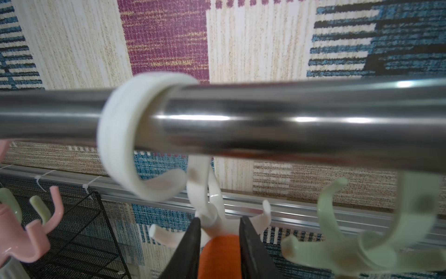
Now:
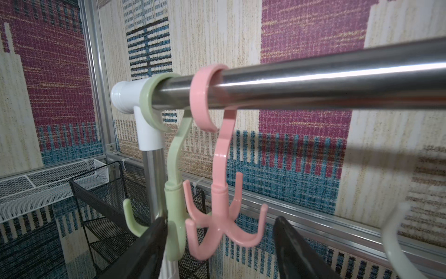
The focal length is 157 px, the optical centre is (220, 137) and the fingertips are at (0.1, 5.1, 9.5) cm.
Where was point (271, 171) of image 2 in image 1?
[163, 160]
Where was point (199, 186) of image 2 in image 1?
[91, 187]
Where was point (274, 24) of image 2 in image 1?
[132, 15]
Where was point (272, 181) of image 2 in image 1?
[166, 168]
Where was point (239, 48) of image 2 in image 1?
[104, 38]
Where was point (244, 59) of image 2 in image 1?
[112, 50]
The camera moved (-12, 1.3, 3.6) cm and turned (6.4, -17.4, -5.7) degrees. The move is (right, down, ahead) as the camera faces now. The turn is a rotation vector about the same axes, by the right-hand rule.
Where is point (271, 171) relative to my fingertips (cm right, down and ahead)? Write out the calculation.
Match in image 1: (163, 160)
Lens distortion: small
With the camera's turn undone = (163, 160) rotated by (-6.4, 17.4, 5.7) degrees = (210, 173)
Disparity in x = 210 − 271 = -61 px
Pixels from centre = 210 − 220 = -10 px
Depth = (focal length × move right − pixels from centre × move ahead) / disparity = (157 × (-12) − (-10) × 3.6) / (-61) = (-1884 − (-36)) / (-61) = -1848 / (-61) = 30.3 cm
Right of the camera ≈ 9.8 cm
Down from the camera ≈ 6.0 cm
Offset = (right, down, depth) − fingertips = (9.8, 6.0, 30.3) − (0.1, 5.1, 9.5) = (9.7, 0.9, 20.8) cm
Between the fingers? no
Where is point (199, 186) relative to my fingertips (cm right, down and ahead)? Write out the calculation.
Match in image 1: (91, 187)
Lens distortion: small
With the camera's turn undone = (91, 187) rotated by (-6.4, 17.4, 5.7) degrees = (150, 187)
Disparity in x = 150 − 199 = -49 px
Pixels from centre = 150 − 220 = -70 px
Depth = (focal length × move right − pixels from centre × move ahead) / disparity = (157 × (-12) − (-70) × 3.6) / (-49) = (-1884 − (-252)) / (-49) = -1632 / (-49) = 33.3 cm
Right of the camera ≈ -4.5 cm
Down from the camera ≈ 9.7 cm
Offset = (right, down, depth) − fingertips = (-4.5, 9.7, 33.3) − (0.1, 5.1, 9.5) = (-4.6, 4.6, 23.8) cm
Between the fingers? no
